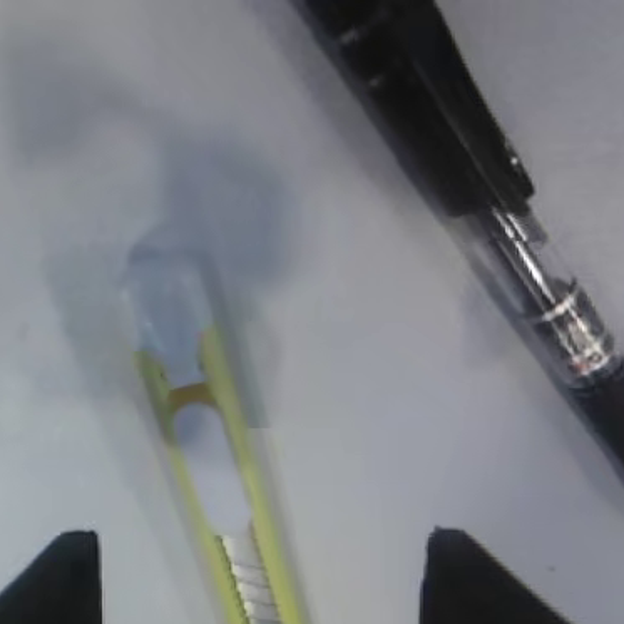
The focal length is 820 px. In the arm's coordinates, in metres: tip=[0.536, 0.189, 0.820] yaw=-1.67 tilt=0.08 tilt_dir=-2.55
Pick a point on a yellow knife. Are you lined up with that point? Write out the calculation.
Yellow knife: pixel (230, 552)
Going straight down, the gripper lands at: (251, 455)
Error right in the image ≈ -0.004 m
Error up in the image ≈ -0.023 m
Image right, in the arm's axes = (cos(yaw), sin(yaw)) = (cos(-1.67), sin(-1.67)) = (-0.099, -0.995)
Image up, in the arm's axes = (-sin(yaw), cos(yaw)) = (0.995, -0.099)
Move = error right · image right + error up · image up = -0.004 · (-0.099, -0.995) + (-0.023) · (0.995, -0.099) = (-0.022, 0.006) m
New position = tip + move = (0.536, 0.189) + (-0.022, 0.006) = (0.514, 0.195) m
Length of the move = √((-0.022)² + 0.006²) = 0.023 m
Lined up (within 0.02 m)? 0.023 ≥ 0.02, so no
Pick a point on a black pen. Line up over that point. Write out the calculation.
Black pen: pixel (517, 268)
Going straight down, the gripper lands at: (251, 455)
Error right in the image ≈ 0.046 m
Error up in the image ≈ 0.036 m
Image right, in the arm's axes = (cos(yaw), sin(yaw)) = (cos(-1.67), sin(-1.67)) = (-0.099, -0.995)
Image up, in the arm's axes = (-sin(yaw), cos(yaw)) = (0.995, -0.099)
Move = error right · image right + error up · image up = 0.046 · (-0.099, -0.995) + 0.036 · (0.995, -0.099) = (0.031, -0.049) m
New position = tip + move = (0.536, 0.189) + (0.031, -0.049) = (0.567, 0.140) m
Length of the move = √(0.031² + (-0.049)²) = 0.058 m
Already lined up (within 0.02 m)? 0.058 ≥ 0.02, so no
